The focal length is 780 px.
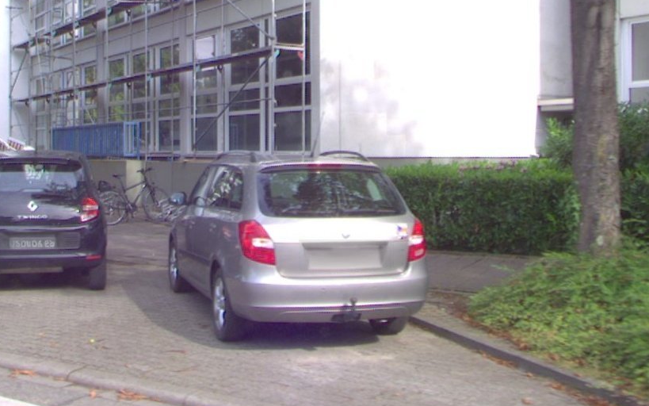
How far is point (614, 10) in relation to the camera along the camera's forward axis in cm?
670

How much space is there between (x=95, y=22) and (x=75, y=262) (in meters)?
16.7

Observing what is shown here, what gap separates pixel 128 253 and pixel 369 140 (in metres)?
5.86

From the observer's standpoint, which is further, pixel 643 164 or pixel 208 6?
pixel 208 6

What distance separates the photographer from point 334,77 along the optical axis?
15192 mm

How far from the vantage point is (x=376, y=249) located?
6.01 m

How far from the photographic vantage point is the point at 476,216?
11.5 m

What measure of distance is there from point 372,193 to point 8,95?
84.4 ft

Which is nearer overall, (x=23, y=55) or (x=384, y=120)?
(x=384, y=120)

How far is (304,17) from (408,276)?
979 cm

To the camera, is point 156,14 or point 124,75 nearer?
point 156,14

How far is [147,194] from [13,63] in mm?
16037

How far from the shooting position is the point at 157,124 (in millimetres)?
20741

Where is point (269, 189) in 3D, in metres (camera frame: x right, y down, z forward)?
(-0.44, -0.10, 5.93)

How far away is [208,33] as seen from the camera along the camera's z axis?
60.5 feet

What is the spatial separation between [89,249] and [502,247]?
5964 mm

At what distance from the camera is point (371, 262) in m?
5.91

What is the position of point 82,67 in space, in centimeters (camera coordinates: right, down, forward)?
(-822, -437, 2532)

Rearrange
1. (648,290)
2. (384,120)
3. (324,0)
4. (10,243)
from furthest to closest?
(384,120), (324,0), (10,243), (648,290)

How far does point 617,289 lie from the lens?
6.43 metres

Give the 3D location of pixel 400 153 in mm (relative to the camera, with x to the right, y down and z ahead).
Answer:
(1511, -991, 16329)

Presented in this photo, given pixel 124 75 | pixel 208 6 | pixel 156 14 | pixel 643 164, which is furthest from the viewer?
pixel 124 75

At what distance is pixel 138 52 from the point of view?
21686 mm
